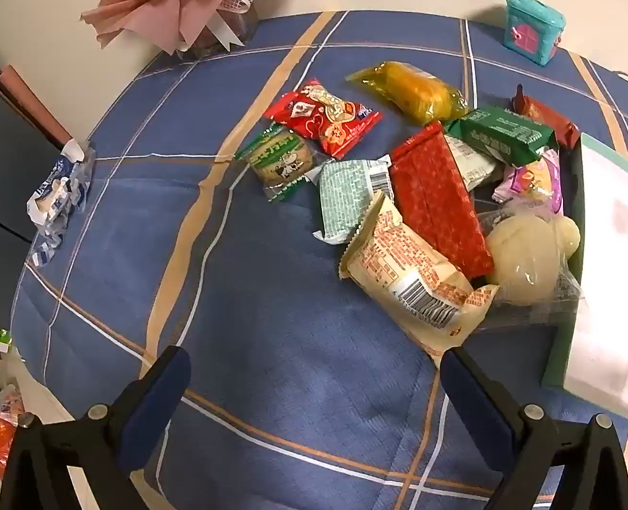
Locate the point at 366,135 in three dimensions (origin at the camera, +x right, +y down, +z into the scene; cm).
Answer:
(4.8, -10.9, 25.1)

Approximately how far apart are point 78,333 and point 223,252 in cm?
21.0

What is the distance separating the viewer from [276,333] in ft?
0.655

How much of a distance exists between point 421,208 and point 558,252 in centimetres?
10.1

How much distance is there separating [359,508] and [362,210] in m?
0.203

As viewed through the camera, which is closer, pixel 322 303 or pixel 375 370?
pixel 375 370

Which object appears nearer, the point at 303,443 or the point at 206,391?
the point at 303,443

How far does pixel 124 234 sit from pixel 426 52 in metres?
0.417

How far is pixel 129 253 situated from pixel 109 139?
278 mm

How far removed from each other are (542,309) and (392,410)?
11.3 centimetres

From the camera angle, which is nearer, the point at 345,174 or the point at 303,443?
the point at 303,443

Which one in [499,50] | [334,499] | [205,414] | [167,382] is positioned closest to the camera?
[167,382]

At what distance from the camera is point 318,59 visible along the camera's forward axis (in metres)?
0.321

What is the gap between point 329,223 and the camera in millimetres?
198

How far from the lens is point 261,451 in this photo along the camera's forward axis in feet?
0.550

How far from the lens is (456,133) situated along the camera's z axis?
8.15 inches

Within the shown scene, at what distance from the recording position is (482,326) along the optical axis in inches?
6.62

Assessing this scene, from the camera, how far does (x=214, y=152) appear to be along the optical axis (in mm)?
289

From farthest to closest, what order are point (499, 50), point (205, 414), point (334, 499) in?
point (499, 50) > point (205, 414) > point (334, 499)

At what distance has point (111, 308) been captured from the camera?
0.245 meters

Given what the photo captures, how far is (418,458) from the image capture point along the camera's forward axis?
0.477ft

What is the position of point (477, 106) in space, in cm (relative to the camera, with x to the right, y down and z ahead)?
(16.5, -15.2, 23.9)

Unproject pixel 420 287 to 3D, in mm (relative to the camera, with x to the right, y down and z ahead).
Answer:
(58, 17, 153)
